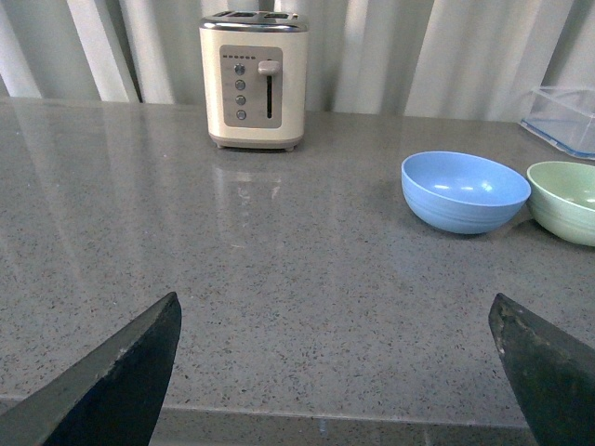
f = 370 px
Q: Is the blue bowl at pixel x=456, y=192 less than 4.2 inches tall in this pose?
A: yes
